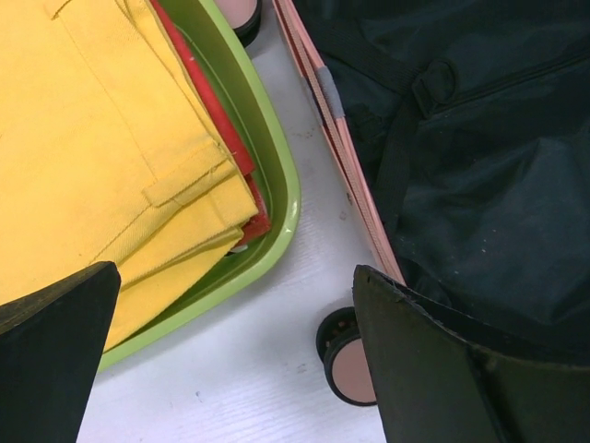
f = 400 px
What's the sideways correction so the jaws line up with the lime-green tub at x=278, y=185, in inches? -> The left/right displacement of the lime-green tub at x=278, y=185 relative to the tool tip is 1.0 inches to the right.
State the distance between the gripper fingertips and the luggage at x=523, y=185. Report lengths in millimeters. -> The gap from the gripper tips to the luggage at x=523, y=185 is around 249 millimeters.
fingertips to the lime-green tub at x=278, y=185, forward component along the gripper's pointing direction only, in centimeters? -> The forward offset of the lime-green tub at x=278, y=185 from the gripper's fingertips along the approach axis is 11.6 centimeters.
